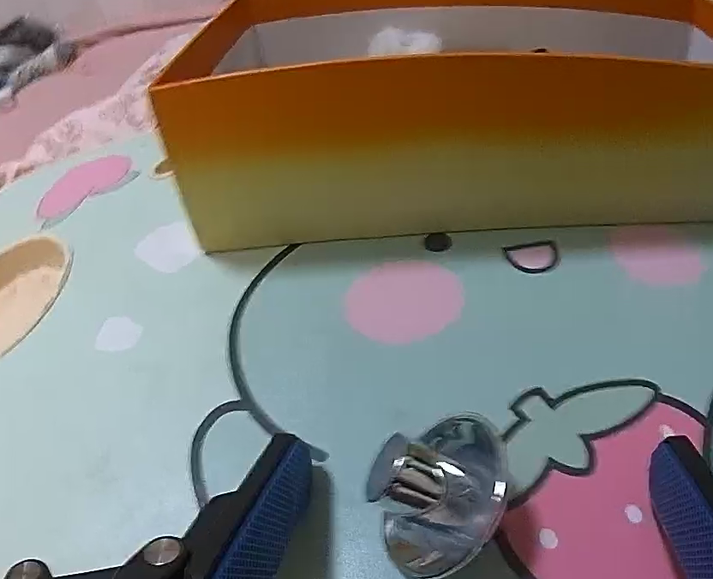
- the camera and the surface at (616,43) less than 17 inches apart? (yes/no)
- yes
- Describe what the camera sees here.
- A shiny silvery object with a round, flared part lies between two blue-padded gripper fingers on a pale green surface printed with a cartoon character and a strawberry. Behind it is a box that fades from orange to yellow, and pink fabric shows at the upper left.
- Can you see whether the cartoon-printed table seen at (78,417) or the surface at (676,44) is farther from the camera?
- the surface at (676,44)
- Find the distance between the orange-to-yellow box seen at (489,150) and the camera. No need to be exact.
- approximately 6 inches
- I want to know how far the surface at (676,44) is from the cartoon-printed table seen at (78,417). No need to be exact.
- approximately 13 inches
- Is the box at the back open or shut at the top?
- Open at the top
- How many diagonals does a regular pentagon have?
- Five
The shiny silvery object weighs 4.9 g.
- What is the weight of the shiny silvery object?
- 4.9 g
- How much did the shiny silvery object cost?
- The photo can't show its price.
